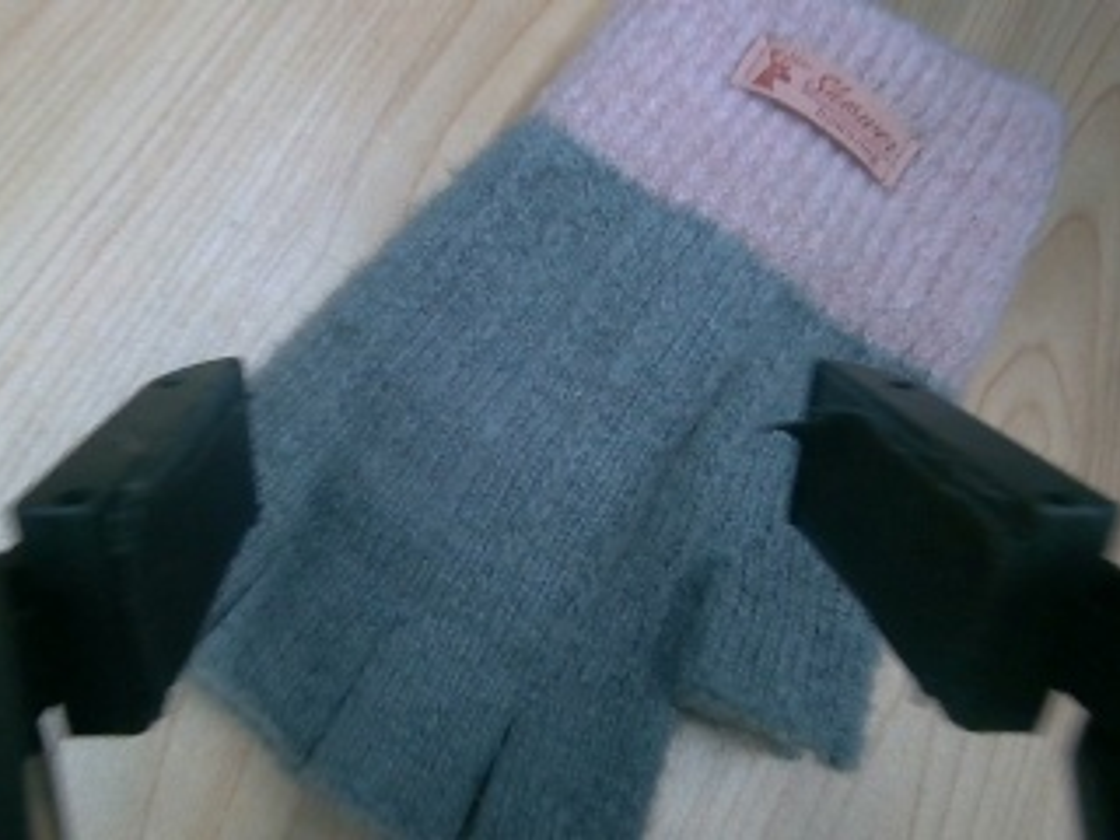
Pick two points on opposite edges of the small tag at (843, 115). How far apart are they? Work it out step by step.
Real size ≈ 3.1 cm
Opposite edges: (751, 53), (911, 160)
Size in pixels = √((911 − 751)² + (160 − 53)²) = 192 px
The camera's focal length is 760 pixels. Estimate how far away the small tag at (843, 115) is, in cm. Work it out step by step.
Depth = focal length × real size / size in pixels = 760 × 3.1 / 192 = 12.3 cm
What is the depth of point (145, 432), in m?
0.080
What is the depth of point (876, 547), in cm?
8.2
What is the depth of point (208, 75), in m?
0.158
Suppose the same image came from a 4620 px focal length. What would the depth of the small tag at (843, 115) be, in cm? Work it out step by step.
Depth = focal length × real size / size in pixels = 4620 × 3.1 / 192 = 74.6 cm
